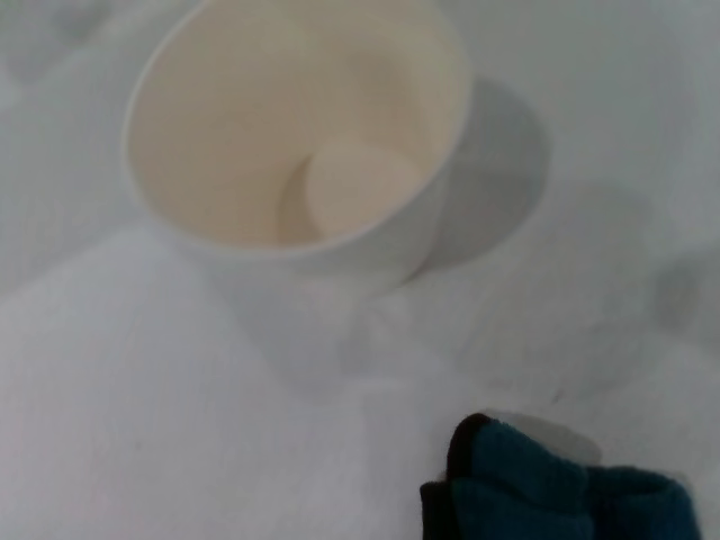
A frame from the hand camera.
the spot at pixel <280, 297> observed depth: 0.233 m.
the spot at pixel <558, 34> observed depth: 0.242 m.
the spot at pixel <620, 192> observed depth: 0.224 m.
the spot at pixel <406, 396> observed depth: 0.218 m.
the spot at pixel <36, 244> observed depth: 0.254 m.
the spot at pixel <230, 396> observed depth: 0.227 m.
